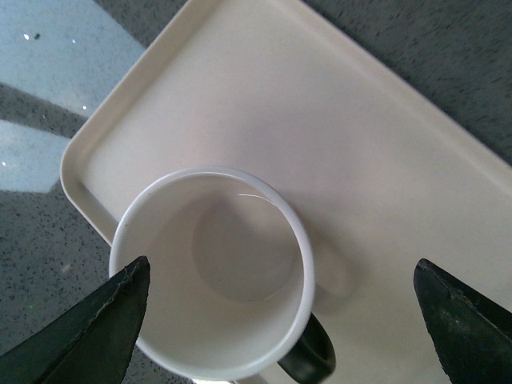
(1) Which way should I jog the tool to line it up with the mug at column 226, row 247, left or right?
Solution: left
(2) Report the distance the mug at column 226, row 247 lies ahead of the fingertips along the gripper's heading. Give it in meters. A rough figure will do. Just the number.
Solution: 0.09
